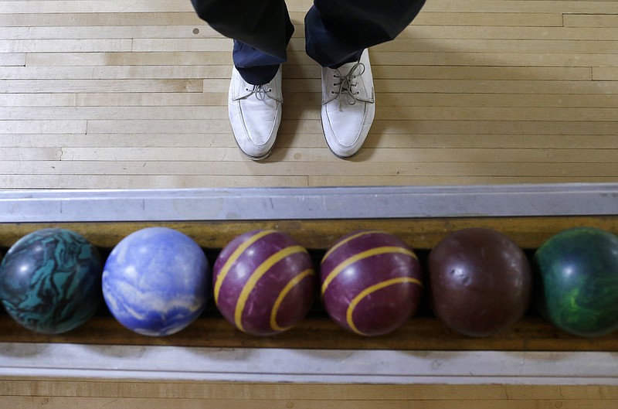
**To grasp the white leather shoe @ [348, 106], what opening width is needed?**
About 9.2 centimeters

**Work out how far the maroon ball with yellow stripes @ [263, 282] is from the blue marbled bowling ball @ [156, 281].**
About 12.9 centimeters

**Would the maroon ball with yellow stripes @ [263, 282] make it through a 5.2 centimeters-wide passage? Answer yes or no.**
No

**Check whether the width of the blue marbled bowling ball @ [156, 281] is under 10 centimeters. Answer yes or no.**
No

**How far is the brown bowling ball @ [479, 281] located from the white leather shoe @ [348, 106]?**
About 48.5 centimeters

**The brown bowling ball @ [479, 281] less wide than 30 centimeters? Answer yes or no.**
Yes

